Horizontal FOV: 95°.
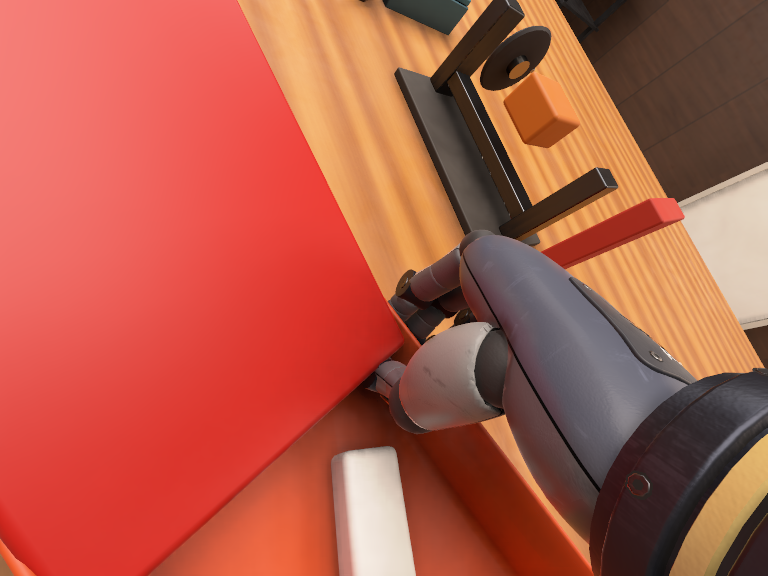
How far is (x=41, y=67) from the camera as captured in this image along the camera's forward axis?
0.325 feet

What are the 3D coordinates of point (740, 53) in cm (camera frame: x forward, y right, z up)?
(186.1, 190.2, 125.1)

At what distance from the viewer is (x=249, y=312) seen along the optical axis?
12.3cm

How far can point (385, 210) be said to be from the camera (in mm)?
291

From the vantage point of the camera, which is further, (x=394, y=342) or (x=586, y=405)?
(x=394, y=342)

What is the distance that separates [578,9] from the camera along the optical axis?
1977mm

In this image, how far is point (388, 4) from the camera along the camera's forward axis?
0.420 metres

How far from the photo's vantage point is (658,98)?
2143mm

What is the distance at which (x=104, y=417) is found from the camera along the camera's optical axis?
9.0 cm

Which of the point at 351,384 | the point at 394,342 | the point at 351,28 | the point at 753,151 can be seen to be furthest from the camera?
the point at 753,151

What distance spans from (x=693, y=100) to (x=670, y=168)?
375mm

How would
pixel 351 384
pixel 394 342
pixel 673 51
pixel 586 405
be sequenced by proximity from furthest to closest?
pixel 673 51 → pixel 394 342 → pixel 351 384 → pixel 586 405

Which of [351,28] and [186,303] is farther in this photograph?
[351,28]

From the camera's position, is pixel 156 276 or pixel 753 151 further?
pixel 753 151

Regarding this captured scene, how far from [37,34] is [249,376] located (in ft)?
0.385

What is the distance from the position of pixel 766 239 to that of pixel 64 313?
104.99 inches

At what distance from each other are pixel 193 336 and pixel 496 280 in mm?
96

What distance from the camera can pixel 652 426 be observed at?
60 millimetres

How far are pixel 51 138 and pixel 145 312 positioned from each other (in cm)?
5.4

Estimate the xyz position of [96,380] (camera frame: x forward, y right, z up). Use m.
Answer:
(0.091, -0.075, -0.024)

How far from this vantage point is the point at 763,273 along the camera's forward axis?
5.953 ft

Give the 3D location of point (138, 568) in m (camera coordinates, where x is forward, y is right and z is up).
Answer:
(0.088, -0.062, -0.070)

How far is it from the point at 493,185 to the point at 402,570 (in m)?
0.356
